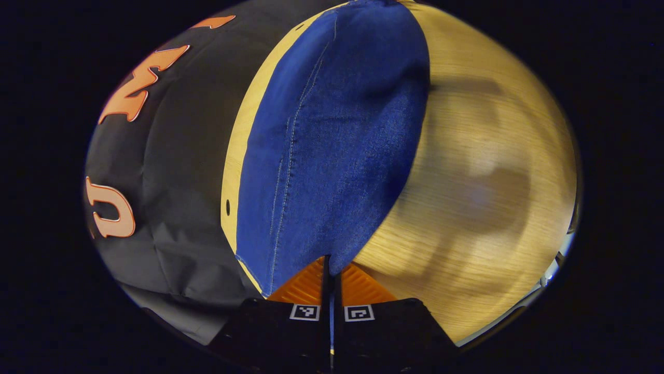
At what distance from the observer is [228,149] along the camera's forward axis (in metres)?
0.511

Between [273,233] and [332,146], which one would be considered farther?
[273,233]

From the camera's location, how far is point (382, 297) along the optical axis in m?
0.073

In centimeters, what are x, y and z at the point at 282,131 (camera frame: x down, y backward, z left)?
(-9.4, -21.3, 6.9)

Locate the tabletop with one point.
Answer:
(483, 171)

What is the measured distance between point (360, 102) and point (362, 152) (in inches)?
2.24

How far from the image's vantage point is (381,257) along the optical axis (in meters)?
0.119

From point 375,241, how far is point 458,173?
85mm

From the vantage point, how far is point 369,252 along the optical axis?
0.126 meters

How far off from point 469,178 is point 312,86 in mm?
199

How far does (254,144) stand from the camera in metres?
0.285

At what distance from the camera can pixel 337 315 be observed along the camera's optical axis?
0.057 meters

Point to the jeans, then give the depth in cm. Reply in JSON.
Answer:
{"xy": [332, 145], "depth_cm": 15.1}

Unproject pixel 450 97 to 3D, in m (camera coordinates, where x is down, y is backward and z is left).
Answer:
(-0.077, -0.080, -0.087)

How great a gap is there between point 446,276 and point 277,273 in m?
0.219

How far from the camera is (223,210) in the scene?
52.5 cm

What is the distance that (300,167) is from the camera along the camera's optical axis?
17.9 cm

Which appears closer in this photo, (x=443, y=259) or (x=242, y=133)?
(x=443, y=259)
